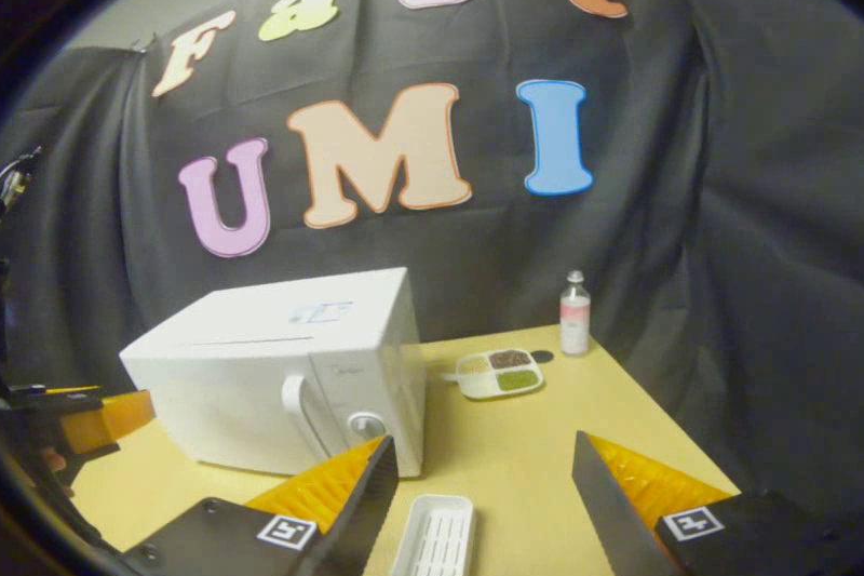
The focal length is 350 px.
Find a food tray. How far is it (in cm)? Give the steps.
Pixel: (499, 373)
Edge pixels: (453, 381), (538, 367)
Span in pixels = sqrt((538 - 453)**2 + (381 - 367)**2) = 86 px
True span ~ 16.7 cm
Distance = focal length * true span / span in pixels = 350 * 16.7 / 86 = 68.0 cm
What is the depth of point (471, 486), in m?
0.397
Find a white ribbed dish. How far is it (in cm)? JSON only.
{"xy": [435, 545], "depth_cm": 29.8}
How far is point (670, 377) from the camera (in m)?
0.865
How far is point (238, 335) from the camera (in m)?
0.365
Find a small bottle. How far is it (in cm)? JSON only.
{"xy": [575, 315], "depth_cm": 66.6}
